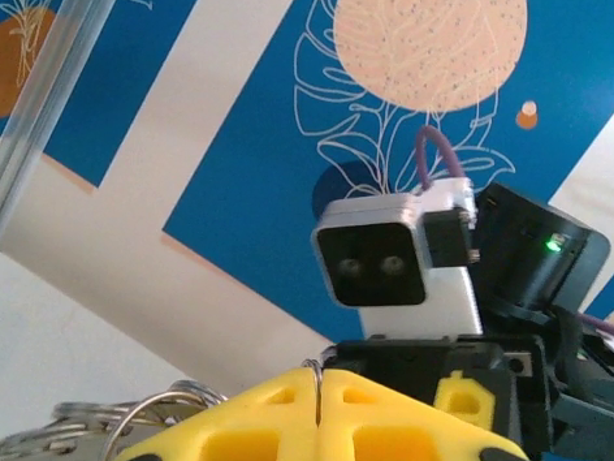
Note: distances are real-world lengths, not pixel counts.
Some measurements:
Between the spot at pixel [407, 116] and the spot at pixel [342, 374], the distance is 606 millimetres.
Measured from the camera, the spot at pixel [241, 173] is 704 millimetres away.
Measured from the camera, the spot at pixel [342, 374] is 90 millimetres away.
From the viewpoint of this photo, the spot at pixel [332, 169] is 685 millimetres away.
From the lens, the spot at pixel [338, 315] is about 726 millimetres away.
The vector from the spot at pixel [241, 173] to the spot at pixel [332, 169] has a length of 126 millimetres.
